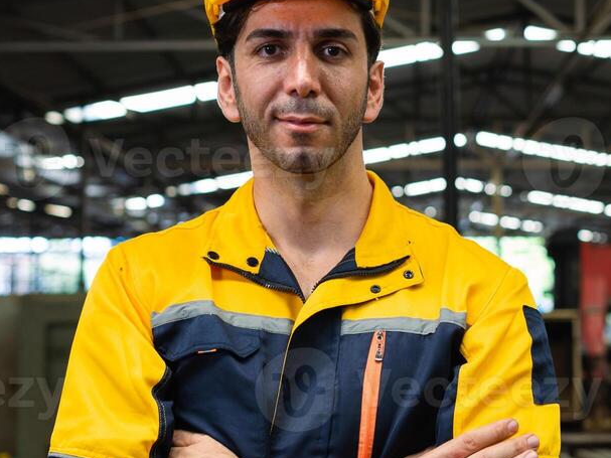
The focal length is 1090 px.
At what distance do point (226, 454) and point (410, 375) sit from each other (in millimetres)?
264

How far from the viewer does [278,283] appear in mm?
1535

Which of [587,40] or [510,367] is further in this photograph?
[587,40]

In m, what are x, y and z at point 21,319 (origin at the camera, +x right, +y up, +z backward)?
(-1.30, -0.42, -5.13)

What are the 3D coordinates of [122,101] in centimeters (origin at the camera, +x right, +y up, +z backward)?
(-236, 165, -1418)

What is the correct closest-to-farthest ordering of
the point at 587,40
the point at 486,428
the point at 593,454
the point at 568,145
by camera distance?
the point at 486,428, the point at 593,454, the point at 587,40, the point at 568,145

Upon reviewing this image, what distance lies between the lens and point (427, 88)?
1704 cm

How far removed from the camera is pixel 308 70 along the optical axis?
148cm

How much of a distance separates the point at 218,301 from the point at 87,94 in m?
13.0

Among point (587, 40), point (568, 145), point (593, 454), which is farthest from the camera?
point (568, 145)

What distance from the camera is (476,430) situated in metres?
1.43

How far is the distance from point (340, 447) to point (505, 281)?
0.34 metres

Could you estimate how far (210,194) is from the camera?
21.7 metres

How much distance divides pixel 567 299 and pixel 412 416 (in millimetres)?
10940

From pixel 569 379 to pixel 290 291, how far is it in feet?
24.8

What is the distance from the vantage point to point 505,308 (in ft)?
5.01

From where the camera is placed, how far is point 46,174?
1712 centimetres

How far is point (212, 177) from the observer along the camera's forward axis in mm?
20122

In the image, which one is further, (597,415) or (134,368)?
(597,415)

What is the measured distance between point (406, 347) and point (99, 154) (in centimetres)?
1535

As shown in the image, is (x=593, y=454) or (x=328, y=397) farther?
(x=593, y=454)

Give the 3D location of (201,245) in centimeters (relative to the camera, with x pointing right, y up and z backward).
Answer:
(-15, -2, -158)

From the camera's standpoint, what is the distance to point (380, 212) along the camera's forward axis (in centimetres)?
159
